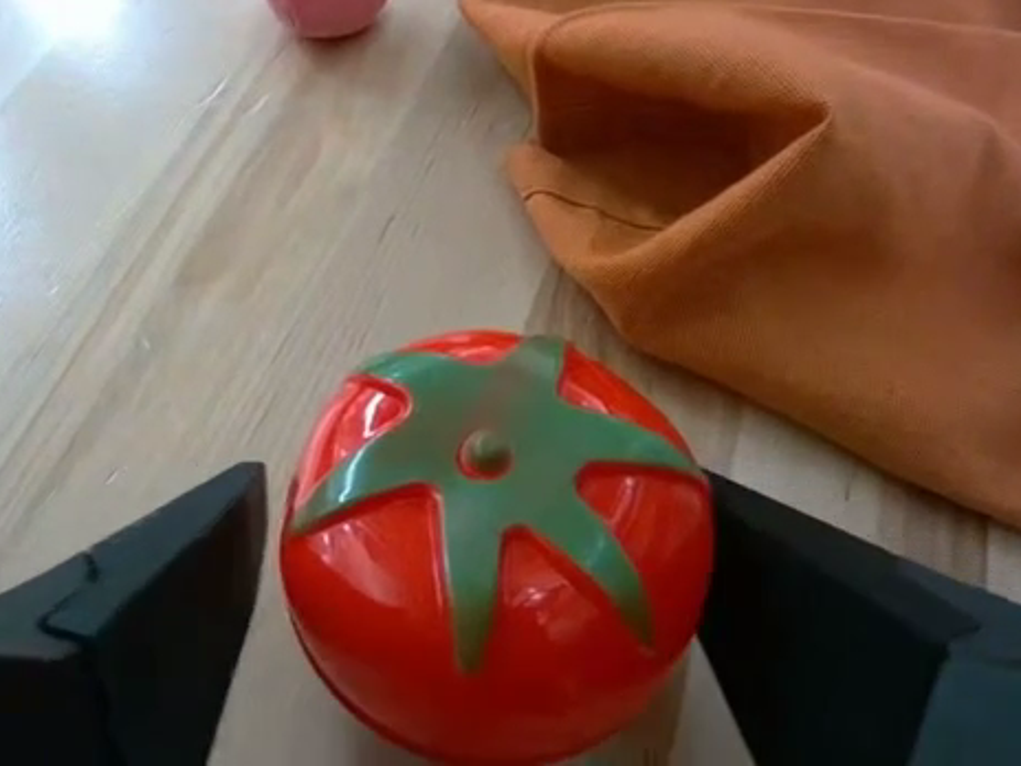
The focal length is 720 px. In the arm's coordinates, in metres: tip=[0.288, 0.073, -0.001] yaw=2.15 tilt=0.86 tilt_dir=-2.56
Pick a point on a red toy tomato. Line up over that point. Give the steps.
Red toy tomato: at (500, 549)
Where the gripper would land: (479, 500)
Error right in the image ≈ -0.002 m
Error up in the image ≈ -0.017 m
Image right, in the arm's axes = (cos(yaw), sin(yaw)) = (cos(2.15), sin(2.15)) = (-0.547, 0.837)
Image up, in the arm's axes = (-sin(yaw), cos(yaw)) = (-0.837, -0.547)
Move = error right * image right + error up * image up = -0.002 * (-0.547, 0.837) + (-0.017) * (-0.837, -0.547) = (0.015, 0.008) m
Target = tip + move = (0.288, 0.073) + (0.015, 0.008) = (0.303, 0.081) m
Distance to move = sqrt(0.015^2 + 0.008^2) = 0.017 m
Already lined up (within 0.02 m)? 0.017 < 0.02, so yes
